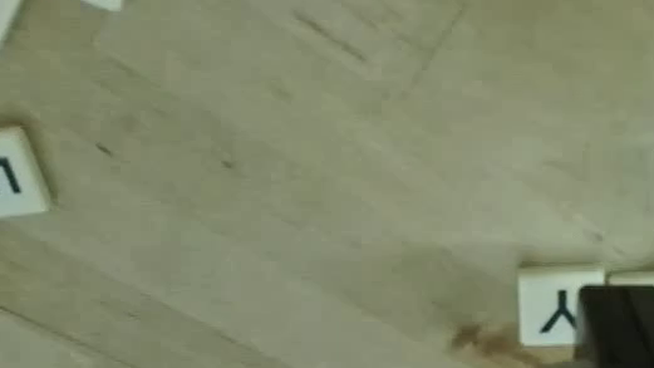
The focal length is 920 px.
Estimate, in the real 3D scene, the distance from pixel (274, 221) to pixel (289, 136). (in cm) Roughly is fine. It's about 2cm.
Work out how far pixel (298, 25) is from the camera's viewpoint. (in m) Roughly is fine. Maybe 0.18m.
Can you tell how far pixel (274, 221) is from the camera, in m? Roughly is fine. It's roughly 0.20m from the lens.
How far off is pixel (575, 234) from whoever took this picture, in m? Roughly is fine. Roughly 0.19m from the viewpoint.
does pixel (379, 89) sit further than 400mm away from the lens no
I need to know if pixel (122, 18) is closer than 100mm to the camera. no
